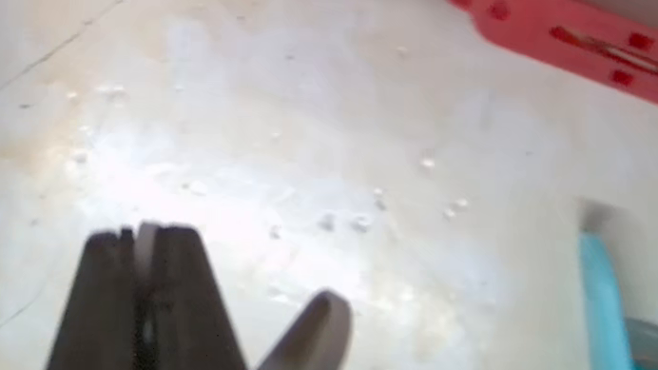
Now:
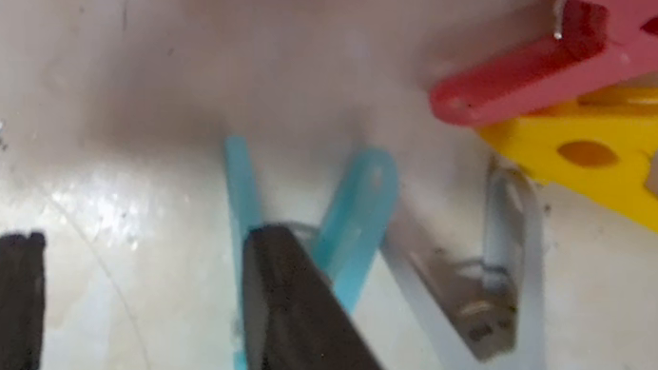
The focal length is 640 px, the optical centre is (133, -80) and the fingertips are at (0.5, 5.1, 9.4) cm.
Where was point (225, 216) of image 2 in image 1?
[581, 305]
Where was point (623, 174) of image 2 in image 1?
out of view
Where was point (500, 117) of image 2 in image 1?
out of view
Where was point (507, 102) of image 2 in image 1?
out of view
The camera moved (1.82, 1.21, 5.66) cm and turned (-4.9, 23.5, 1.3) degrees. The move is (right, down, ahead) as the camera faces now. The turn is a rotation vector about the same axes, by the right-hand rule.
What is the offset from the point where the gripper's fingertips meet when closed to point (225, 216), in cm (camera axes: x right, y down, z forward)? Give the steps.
In image 1: (581, 305)
Lens distortion: small, but non-square pixels can throw off triangulation
Depth: about 12.6 cm
Right of the camera: about 1.8 cm
Down from the camera: about 5.4 cm
Offset = (right, down, depth) - fingertips = (1.8, 5.4, 12.6) - (0.5, 5.1, 9.4) = (1.3, 0.3, 3.2) cm
Between the fingers? no
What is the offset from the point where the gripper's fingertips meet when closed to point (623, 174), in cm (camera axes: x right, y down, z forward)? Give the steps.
In image 1: out of view, so can't triangulate
Depth: about 11.6 cm
Right of the camera: about 8.9 cm
Down from the camera: about 4.3 cm
Offset = (right, down, depth) - fingertips = (8.9, 4.3, 11.6) - (0.5, 5.1, 9.4) = (8.4, -0.8, 2.2) cm
Between the fingers? no
